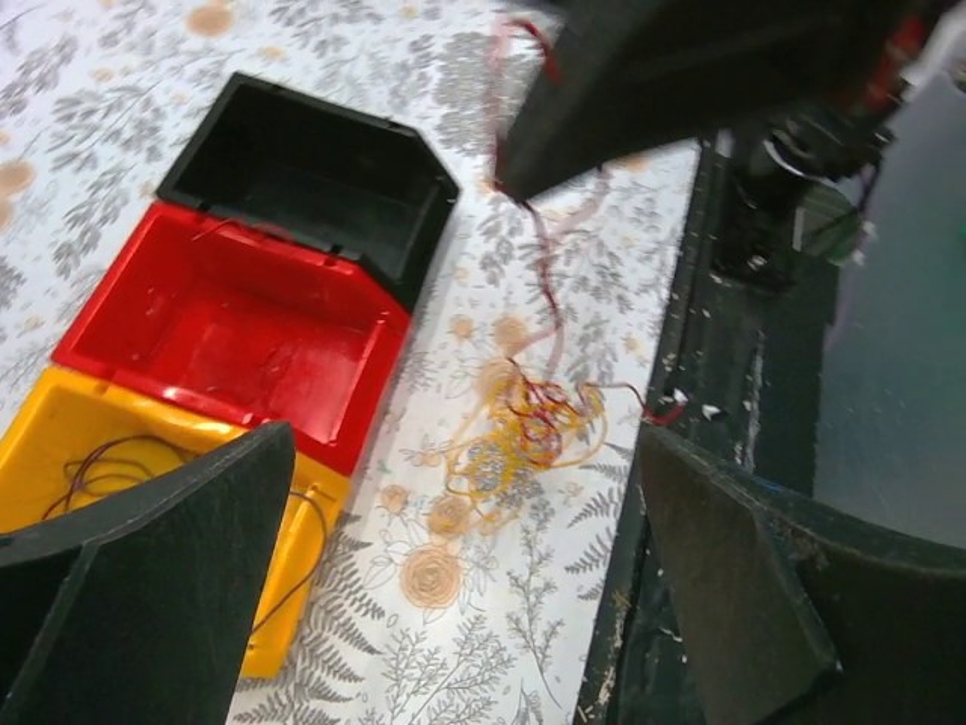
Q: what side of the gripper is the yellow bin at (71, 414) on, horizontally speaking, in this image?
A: Left.
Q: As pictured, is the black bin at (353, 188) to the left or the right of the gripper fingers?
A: Left.
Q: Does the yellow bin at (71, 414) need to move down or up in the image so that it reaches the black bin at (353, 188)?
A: Up.
